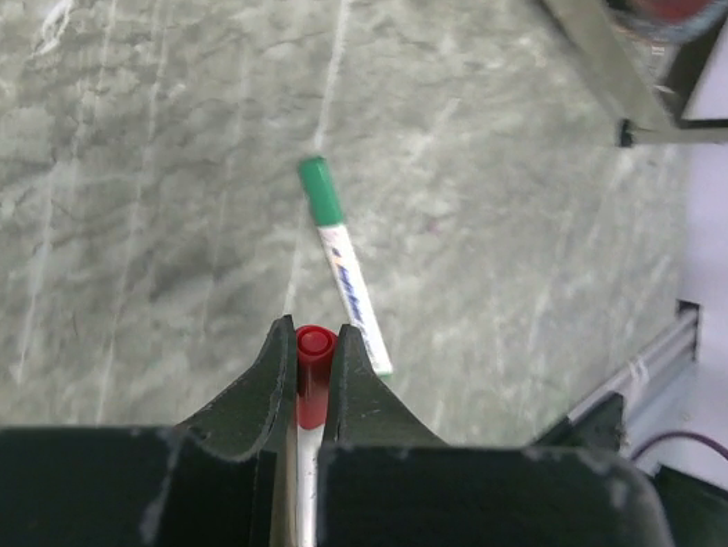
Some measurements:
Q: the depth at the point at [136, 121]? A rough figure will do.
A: About 19 centimeters.
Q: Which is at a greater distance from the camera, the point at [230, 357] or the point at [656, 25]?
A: The point at [656, 25].
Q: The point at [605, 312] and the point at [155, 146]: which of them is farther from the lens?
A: The point at [605, 312].
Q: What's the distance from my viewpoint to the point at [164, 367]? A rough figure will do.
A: About 22 centimeters.
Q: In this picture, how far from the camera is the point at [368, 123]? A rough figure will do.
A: About 26 centimeters.
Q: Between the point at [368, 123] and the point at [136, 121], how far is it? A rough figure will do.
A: About 11 centimeters.
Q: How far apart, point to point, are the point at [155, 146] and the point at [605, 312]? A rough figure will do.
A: About 40 centimeters.
